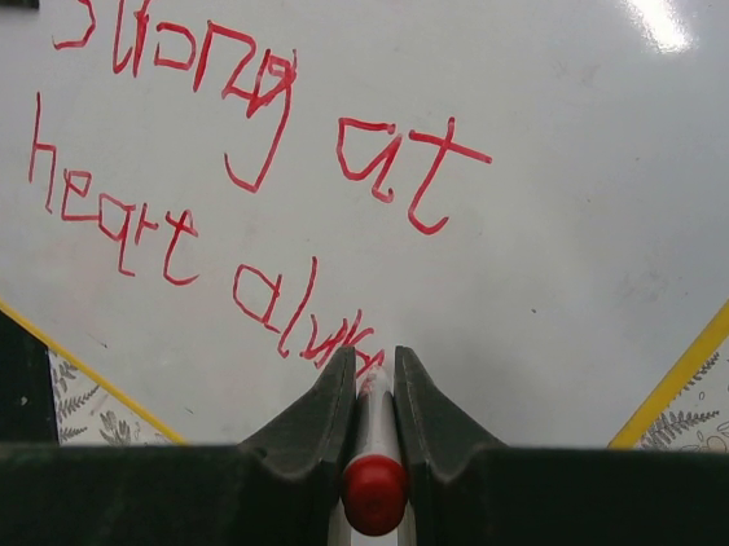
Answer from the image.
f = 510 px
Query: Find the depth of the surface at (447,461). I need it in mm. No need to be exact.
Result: 72
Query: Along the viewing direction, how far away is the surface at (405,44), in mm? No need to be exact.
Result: 168
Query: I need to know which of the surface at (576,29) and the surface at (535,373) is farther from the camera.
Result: surface at (535,373)
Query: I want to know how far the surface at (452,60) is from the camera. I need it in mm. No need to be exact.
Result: 162
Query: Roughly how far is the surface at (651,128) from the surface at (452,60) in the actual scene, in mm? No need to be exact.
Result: 63
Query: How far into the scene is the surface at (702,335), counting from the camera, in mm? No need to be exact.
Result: 149
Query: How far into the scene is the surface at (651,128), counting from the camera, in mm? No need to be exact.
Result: 142
